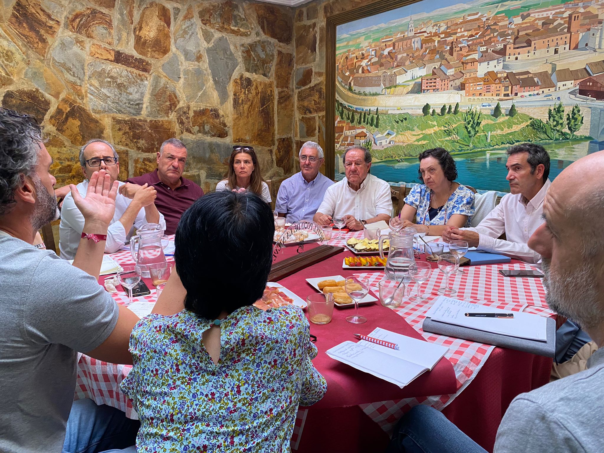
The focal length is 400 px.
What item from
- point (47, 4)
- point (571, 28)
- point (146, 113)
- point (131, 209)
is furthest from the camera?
point (146, 113)

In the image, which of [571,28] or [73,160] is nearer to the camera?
[571,28]

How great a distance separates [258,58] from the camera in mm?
4844

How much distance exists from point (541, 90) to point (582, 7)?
0.58m

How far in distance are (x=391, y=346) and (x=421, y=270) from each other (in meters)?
0.79

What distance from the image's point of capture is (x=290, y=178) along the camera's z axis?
425cm

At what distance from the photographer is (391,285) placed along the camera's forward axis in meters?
1.54

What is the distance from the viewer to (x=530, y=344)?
120 centimetres

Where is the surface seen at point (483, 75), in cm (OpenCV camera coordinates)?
(158, -131, 345)

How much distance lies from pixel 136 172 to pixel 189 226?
12.1ft

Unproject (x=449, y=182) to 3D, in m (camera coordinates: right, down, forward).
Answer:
(1.19, -0.35, 3.19)

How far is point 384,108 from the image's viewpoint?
4.27 m

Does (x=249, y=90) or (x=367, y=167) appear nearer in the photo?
(x=367, y=167)

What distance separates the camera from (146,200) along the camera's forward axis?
2330 mm

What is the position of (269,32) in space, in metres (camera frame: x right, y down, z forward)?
(-0.40, -2.37, 4.86)

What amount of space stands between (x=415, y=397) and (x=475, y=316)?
0.43 meters

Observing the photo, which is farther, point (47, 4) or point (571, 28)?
point (47, 4)

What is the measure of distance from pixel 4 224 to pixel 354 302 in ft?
3.69

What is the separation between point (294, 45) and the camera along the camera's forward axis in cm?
510

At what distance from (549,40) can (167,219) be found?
11.0 ft

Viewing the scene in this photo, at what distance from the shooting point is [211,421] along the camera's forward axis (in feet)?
2.62

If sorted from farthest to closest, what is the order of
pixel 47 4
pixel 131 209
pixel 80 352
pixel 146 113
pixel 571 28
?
pixel 146 113 > pixel 47 4 > pixel 571 28 > pixel 131 209 > pixel 80 352

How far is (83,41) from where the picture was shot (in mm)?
3727
